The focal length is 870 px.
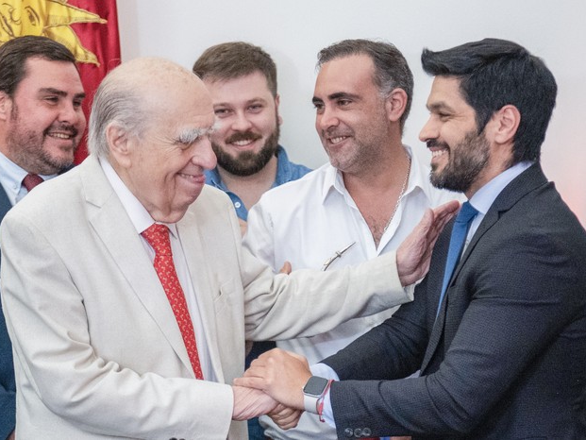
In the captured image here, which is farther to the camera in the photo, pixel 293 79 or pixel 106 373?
pixel 293 79

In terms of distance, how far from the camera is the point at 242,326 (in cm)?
262

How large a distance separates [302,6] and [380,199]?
1.36 meters

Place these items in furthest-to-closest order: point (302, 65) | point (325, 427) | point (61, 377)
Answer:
point (302, 65) → point (325, 427) → point (61, 377)

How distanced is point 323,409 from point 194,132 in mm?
852

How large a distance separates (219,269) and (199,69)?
5.15ft

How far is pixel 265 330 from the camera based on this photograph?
2.83 m

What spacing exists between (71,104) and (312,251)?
3.89 feet

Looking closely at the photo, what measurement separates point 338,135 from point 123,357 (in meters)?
1.41

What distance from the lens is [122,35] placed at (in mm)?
4318

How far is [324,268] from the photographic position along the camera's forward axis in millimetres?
3164

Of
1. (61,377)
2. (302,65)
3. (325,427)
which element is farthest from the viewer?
(302,65)

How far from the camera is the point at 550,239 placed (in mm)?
2251

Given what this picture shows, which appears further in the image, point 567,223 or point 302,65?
point 302,65

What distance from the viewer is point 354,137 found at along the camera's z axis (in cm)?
333

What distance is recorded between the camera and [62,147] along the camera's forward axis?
3458 mm

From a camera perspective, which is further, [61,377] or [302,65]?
[302,65]

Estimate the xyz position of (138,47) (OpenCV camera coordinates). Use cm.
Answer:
(-77, -85, 432)

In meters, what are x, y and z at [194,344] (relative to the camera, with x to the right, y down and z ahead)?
(-0.27, 0.35, 2.43)

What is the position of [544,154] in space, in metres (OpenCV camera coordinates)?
(1.18, -0.31, 4.10)

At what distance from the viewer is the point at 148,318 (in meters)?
2.31

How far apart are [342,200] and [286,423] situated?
0.99 metres

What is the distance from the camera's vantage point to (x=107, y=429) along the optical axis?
2.28m
